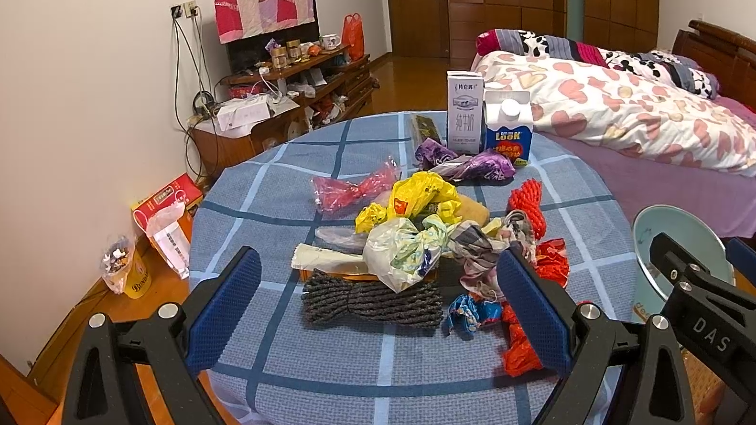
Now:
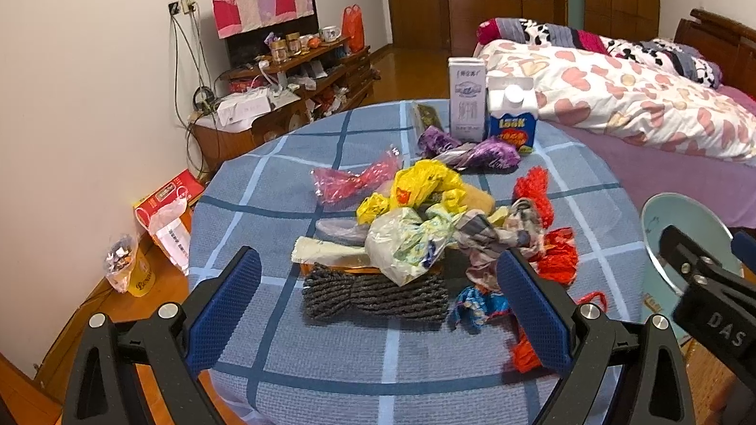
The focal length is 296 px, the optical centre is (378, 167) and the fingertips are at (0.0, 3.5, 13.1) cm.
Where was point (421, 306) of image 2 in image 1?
[416, 313]
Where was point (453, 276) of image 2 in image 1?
[447, 284]
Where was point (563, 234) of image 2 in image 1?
[555, 245]
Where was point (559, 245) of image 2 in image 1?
[551, 255]
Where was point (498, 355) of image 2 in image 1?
[490, 361]
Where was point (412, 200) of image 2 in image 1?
[409, 210]
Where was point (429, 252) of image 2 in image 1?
[425, 260]
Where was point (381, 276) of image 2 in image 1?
[378, 283]
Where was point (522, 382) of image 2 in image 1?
[513, 386]
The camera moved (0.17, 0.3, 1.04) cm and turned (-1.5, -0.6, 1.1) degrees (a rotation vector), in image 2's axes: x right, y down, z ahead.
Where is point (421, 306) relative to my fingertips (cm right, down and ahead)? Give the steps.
Match in image 1: (416, 313)
Lens distortion: small
Without the rotation = (416, 313) rotated by (1.5, 0.6, -1.1) degrees = (421, 303)
Disparity in y = 303 − 306 = -3 px, too small to triangulate
Depth ≈ 21.2 cm
Right of the camera ≈ 3.4 cm
Down from the camera ≈ 10.9 cm
Offset = (right, down, depth) − fingertips = (3.4, 10.9, 21.2) − (0.0, 3.5, 13.1) = (3.4, 7.4, 8.1) cm
Would the fingertips close on that exact spot? no
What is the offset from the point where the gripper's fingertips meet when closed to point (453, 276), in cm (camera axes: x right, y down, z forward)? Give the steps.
Match in image 1: (447, 284)
Lens distortion: small
Without the rotation = (447, 284) rotated by (1.5, 0.6, -1.1) degrees = (452, 274)
Disparity in y = 274 − 276 = -2 px, too small to triangulate
Depth ≈ 26.2 cm
Right of the camera ≈ 7.1 cm
Down from the camera ≈ 10.4 cm
Offset = (right, down, depth) − fingertips = (7.1, 10.4, 26.2) − (0.0, 3.5, 13.1) = (7.1, 6.9, 13.1) cm
Would the fingertips close on that exact spot? no
